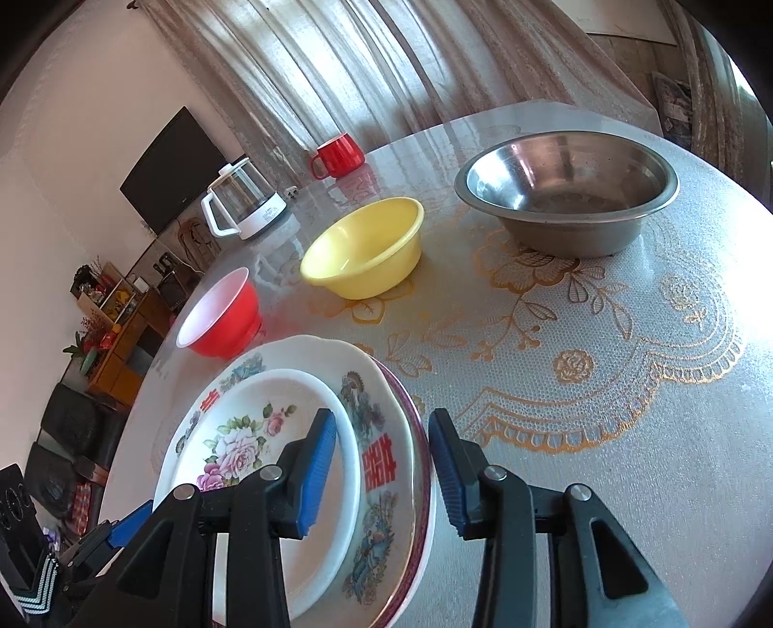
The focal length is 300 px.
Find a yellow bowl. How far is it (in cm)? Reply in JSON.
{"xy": [352, 258], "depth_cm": 28.3}
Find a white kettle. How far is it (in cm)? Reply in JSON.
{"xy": [245, 199], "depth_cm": 55.0}
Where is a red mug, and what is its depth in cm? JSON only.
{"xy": [342, 155], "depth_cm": 55.1}
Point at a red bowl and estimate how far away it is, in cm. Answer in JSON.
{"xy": [223, 321], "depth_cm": 25.4}
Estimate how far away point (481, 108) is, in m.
1.19
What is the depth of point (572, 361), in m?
0.13
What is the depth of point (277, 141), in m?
1.46
